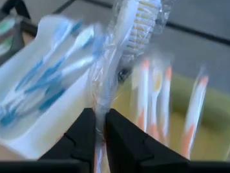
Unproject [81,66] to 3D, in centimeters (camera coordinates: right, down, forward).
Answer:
(-4.3, -2.6, 26.3)

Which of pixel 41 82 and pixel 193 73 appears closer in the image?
pixel 41 82

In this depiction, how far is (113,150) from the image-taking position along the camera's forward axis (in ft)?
0.285

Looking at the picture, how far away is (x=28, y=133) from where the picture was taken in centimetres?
22.2

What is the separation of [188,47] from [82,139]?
165.3 cm

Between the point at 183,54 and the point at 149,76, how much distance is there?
140.2 cm

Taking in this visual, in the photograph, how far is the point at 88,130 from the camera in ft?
0.259

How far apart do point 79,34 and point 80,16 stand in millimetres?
1729

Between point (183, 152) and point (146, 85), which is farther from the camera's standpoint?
point (146, 85)

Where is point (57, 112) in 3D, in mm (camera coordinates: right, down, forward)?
(-70, 32, 247)

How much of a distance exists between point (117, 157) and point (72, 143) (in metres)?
0.022

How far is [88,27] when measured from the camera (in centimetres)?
28.0

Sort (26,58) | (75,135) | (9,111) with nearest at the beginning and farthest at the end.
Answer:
1. (75,135)
2. (9,111)
3. (26,58)

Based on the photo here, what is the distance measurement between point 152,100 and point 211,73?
1.333m

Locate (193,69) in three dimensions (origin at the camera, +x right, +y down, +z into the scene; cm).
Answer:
(50.8, -11.2, 147.8)

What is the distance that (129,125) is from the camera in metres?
0.086

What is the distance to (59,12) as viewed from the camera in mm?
1914

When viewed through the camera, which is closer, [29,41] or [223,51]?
[29,41]

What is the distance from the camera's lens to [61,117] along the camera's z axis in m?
0.261

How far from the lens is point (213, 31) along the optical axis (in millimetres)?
1706

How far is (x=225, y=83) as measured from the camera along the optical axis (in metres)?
1.403

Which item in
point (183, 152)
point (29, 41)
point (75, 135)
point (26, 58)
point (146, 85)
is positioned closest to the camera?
point (75, 135)

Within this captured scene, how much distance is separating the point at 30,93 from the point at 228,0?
2124 mm
